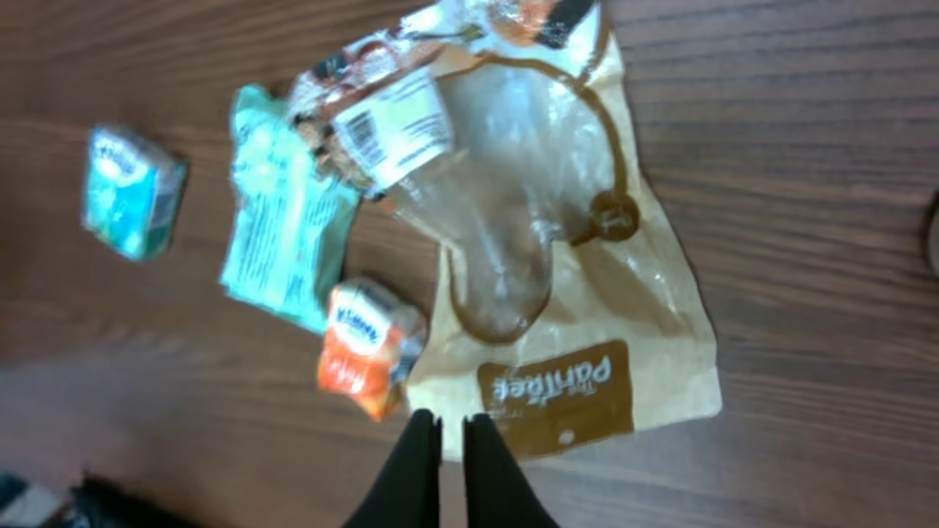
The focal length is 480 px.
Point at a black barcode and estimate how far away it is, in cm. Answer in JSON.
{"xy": [360, 125], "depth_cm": 20.8}
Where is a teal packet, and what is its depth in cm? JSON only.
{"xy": [298, 206], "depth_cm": 26.0}
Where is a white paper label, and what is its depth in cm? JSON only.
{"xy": [392, 126], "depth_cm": 20.8}
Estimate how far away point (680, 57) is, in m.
0.191
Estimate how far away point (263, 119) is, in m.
0.247
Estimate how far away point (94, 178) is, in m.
0.301
